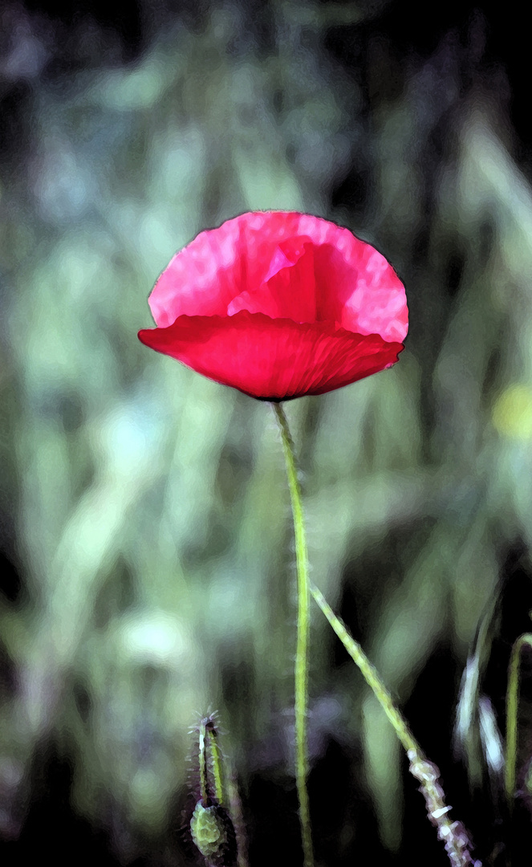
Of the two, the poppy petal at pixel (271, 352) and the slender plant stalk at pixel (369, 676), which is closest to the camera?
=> the poppy petal
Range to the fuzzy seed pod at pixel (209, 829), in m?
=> about 0.25 m
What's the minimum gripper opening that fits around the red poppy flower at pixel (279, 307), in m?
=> about 0.07 m
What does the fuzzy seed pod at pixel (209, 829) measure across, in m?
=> about 0.01 m
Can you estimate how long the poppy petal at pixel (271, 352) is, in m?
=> about 0.06 m
